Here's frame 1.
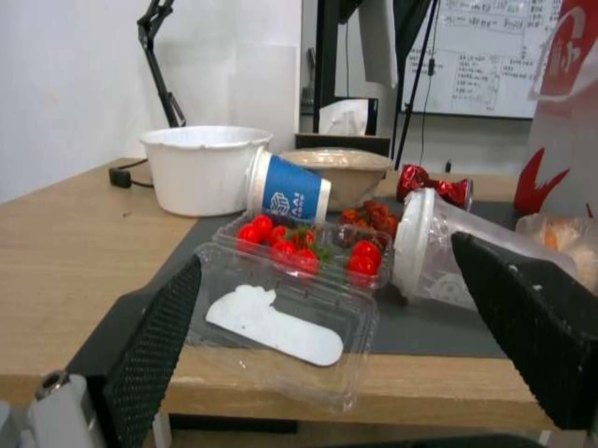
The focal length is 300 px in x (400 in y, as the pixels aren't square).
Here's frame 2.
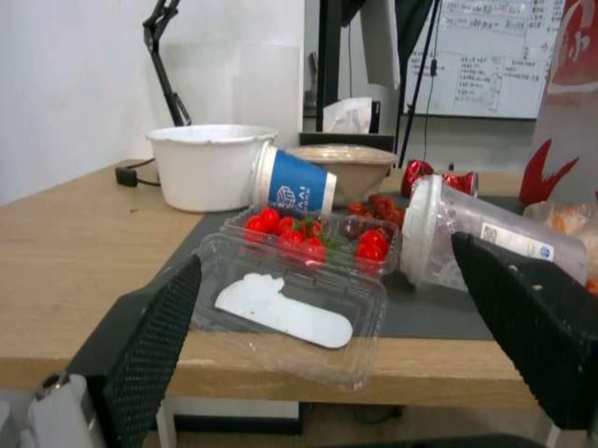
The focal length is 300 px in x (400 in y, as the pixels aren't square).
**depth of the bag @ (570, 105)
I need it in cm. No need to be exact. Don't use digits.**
Forty-five centimetres

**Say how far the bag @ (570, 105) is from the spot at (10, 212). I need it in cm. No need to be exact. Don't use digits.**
Eighty-seven centimetres

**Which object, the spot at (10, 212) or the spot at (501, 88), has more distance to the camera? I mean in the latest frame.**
The spot at (501, 88)

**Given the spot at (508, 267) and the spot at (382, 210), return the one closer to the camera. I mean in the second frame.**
The spot at (508, 267)

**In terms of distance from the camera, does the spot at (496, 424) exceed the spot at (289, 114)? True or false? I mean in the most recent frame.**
True

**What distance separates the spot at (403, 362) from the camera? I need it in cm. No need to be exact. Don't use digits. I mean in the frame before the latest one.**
Twenty-four centimetres

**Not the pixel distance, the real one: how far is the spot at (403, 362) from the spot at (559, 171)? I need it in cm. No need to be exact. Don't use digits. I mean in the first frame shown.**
Forty-one centimetres

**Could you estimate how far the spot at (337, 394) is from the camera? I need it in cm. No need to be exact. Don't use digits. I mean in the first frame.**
Twenty-one centimetres

